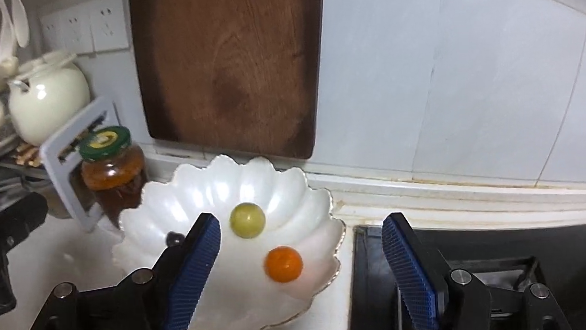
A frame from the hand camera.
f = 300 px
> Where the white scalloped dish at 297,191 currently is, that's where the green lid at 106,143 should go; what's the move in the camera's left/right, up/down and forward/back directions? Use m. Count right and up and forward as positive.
(0.258, -0.069, 0.080)
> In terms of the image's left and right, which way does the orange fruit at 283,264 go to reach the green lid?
left
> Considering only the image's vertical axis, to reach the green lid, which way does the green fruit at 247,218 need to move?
up
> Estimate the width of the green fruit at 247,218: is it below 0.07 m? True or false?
True.
